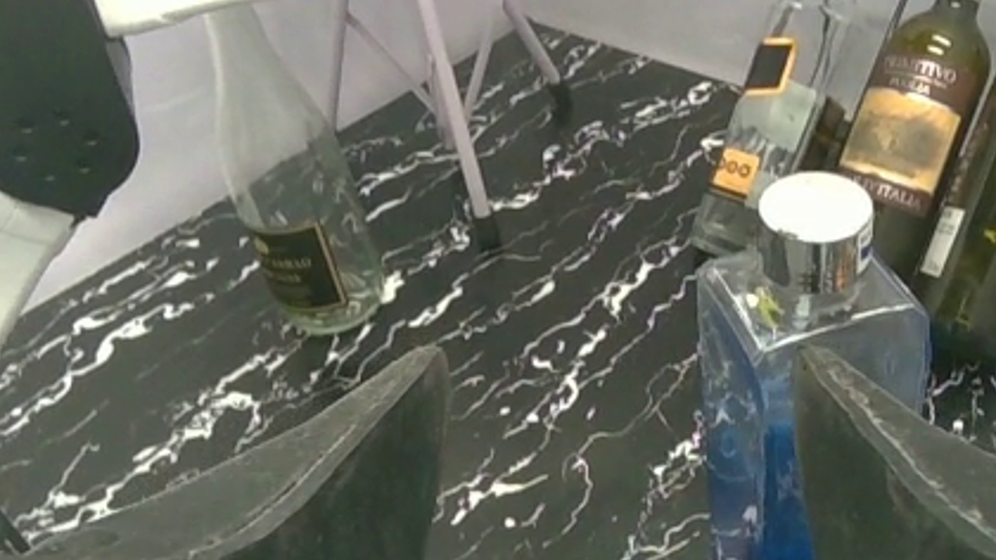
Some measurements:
I need to move sideways to line up with the blue bottle, and the move is 56 mm to the right.
As far as I can tell, the blue bottle is 275 mm from the camera.
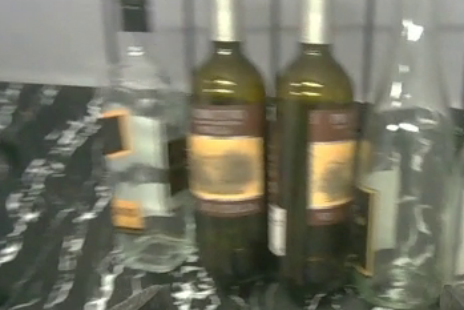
I need to move sideways to line up with the bottle near (407, 144), and the move is 80 mm to the right.
As far as I can tell, the bottle near (407, 144) is 422 mm from the camera.
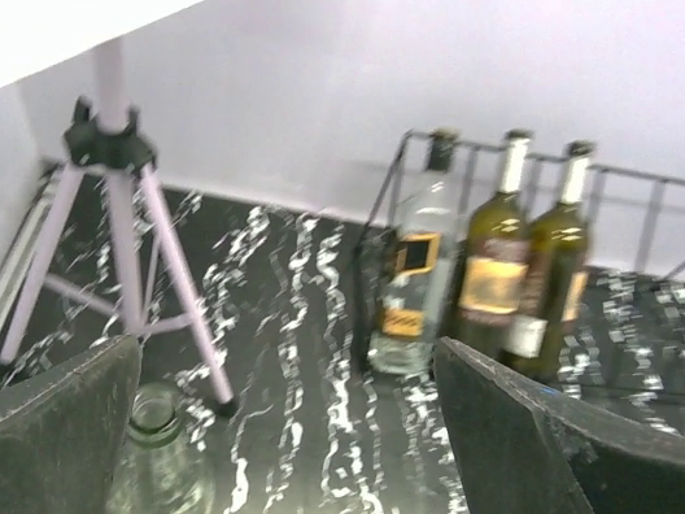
I need to move sideways to line up with the silver-necked bottle near (160, 502), and the move is 86 mm to the left.
As far as I can tell, the silver-necked bottle near (160, 502) is 336 mm from the camera.
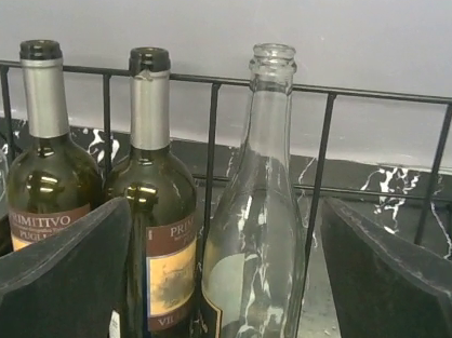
I need to move sideways to line up with the bottle near (153, 318), and the move is 60 mm to the left.
As far as I can tell, the bottle near (153, 318) is 342 mm from the camera.
